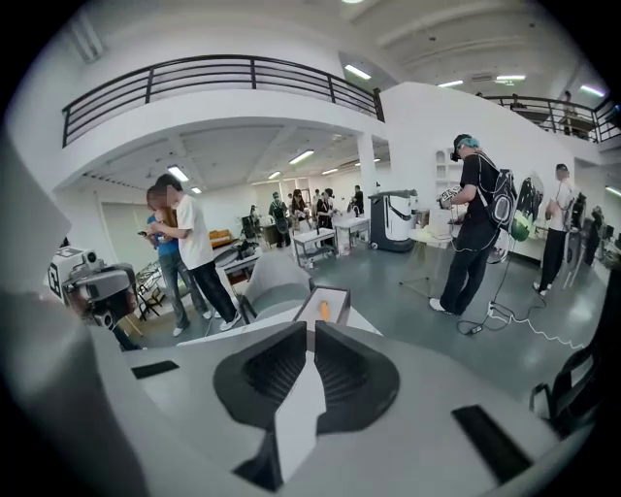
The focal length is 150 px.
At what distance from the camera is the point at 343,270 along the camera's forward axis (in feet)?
7.368

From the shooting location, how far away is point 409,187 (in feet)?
9.170

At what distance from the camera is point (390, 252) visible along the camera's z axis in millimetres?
2510

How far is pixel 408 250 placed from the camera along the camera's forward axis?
2.443 m

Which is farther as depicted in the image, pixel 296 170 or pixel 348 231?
pixel 296 170

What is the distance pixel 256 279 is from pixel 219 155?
11.449 ft

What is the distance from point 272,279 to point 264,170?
5.079 m

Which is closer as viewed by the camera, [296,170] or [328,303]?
[328,303]

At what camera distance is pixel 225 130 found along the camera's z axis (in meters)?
1.879

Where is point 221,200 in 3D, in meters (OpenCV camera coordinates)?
(-3.618, -2.024, 5.231)

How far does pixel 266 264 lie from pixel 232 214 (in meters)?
5.566

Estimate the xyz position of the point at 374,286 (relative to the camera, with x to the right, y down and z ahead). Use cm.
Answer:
(78.1, 45.3, 174.1)

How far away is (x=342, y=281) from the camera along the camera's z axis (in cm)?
195.7

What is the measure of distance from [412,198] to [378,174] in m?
3.901

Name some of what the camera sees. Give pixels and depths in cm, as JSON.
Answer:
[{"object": "screwdriver", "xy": [325, 312], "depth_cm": 48.5}]

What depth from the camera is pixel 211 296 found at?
1224mm

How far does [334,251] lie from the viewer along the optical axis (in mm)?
2868

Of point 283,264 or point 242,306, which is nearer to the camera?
point 242,306
